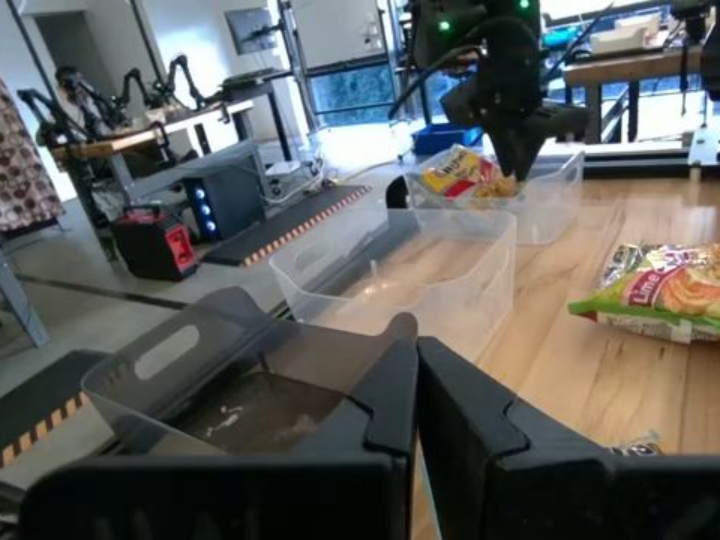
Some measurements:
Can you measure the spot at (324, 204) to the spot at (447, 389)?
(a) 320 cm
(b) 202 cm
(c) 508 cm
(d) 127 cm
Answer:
a
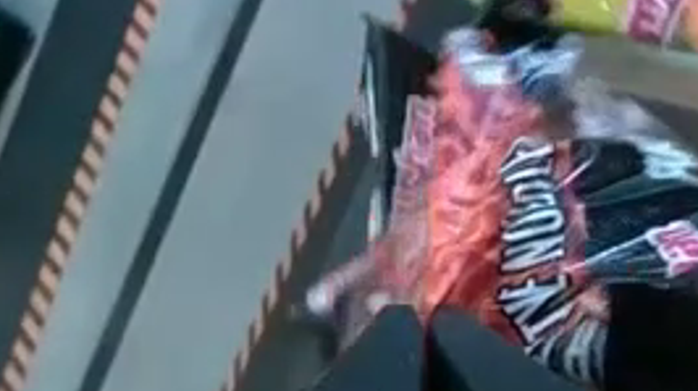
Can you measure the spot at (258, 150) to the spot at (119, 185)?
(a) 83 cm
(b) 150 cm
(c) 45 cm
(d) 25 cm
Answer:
c
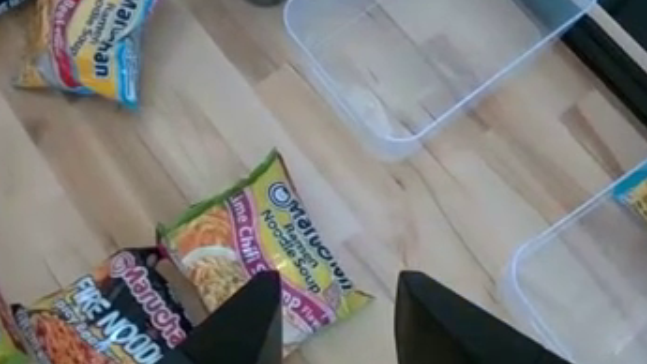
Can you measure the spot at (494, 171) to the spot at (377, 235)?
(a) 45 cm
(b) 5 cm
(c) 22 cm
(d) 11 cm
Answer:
d
